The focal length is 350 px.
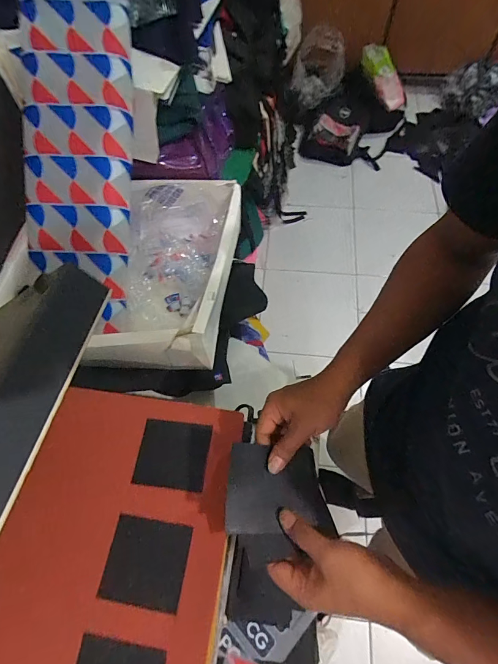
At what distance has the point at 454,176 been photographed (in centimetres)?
189.0

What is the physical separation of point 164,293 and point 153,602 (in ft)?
1.657

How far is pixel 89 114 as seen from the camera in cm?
58.3

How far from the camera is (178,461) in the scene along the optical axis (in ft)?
1.616

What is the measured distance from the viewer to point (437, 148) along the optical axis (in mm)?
1867

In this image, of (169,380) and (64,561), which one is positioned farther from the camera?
(169,380)

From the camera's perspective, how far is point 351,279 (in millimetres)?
1537

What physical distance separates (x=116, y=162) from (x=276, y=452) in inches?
21.45

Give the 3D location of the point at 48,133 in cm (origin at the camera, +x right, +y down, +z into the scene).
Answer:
(-33.8, -33.6, 58.2)

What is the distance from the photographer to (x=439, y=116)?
1.965 metres

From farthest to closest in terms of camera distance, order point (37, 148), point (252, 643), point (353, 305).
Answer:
point (353, 305) > point (37, 148) > point (252, 643)

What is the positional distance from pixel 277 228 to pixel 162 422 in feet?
4.344

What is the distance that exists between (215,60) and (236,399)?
2.556 ft

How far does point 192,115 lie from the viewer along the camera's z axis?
0.758 m

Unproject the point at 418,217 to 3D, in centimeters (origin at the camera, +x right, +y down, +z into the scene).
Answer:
(81.9, -55.5, 170.2)

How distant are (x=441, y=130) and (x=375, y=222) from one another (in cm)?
71.8

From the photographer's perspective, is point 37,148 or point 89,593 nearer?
point 89,593

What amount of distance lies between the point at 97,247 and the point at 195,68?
1.483ft

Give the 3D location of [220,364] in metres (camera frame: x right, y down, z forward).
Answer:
(-0.059, 0.066, 0.726)

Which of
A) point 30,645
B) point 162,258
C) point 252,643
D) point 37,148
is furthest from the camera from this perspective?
point 162,258

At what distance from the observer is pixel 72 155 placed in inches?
23.76

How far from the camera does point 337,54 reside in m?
1.873

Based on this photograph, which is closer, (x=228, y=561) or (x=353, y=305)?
(x=228, y=561)
